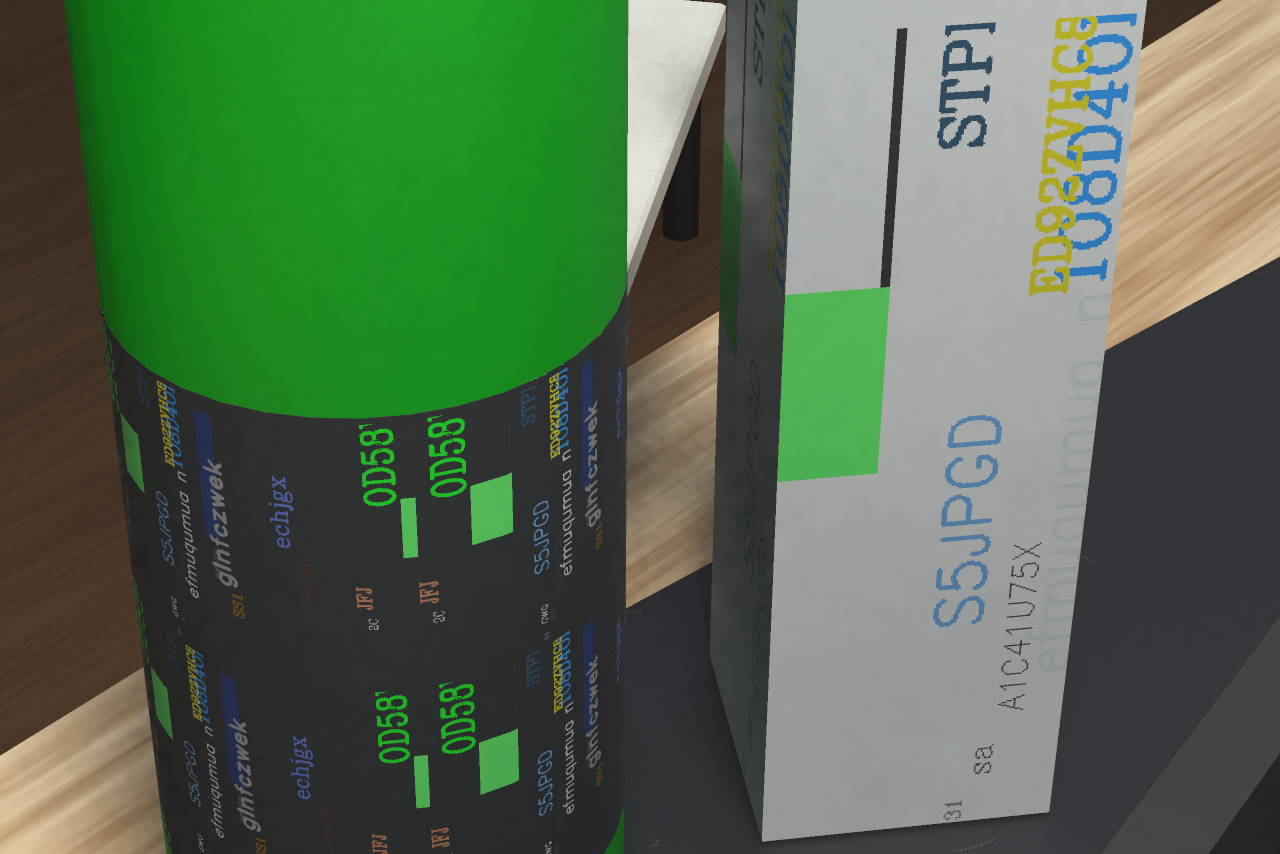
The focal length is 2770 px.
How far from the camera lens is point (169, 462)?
1.466ft

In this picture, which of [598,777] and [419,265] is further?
[598,777]

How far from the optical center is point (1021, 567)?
0.54 meters

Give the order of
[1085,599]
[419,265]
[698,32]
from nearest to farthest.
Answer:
[419,265] → [698,32] → [1085,599]

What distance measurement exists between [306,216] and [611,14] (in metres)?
0.06

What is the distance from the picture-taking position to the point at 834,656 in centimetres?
54.9

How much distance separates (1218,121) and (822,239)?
0.38m

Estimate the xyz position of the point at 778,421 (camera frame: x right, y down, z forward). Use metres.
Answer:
(0.026, -0.001, 0.516)

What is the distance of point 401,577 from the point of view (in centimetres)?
44.6

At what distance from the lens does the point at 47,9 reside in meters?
2.47

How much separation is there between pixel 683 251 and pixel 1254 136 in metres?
1.31

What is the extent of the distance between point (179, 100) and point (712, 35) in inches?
8.59

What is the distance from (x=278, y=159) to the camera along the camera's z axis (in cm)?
40.3

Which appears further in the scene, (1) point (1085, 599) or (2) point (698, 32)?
(1) point (1085, 599)

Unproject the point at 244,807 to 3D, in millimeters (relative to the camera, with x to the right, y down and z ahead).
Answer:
(-69, 66, 481)

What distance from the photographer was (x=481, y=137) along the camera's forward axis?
1.337 feet

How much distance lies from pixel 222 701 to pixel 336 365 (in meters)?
0.08

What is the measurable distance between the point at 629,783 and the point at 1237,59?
1.294 feet

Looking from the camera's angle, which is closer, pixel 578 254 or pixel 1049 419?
pixel 578 254

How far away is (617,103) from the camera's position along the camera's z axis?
43.3 centimetres

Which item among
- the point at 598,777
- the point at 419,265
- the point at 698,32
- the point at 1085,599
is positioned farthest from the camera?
the point at 1085,599

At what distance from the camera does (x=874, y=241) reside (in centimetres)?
49.6

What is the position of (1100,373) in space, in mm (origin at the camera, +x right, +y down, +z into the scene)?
(87, -10, 521)
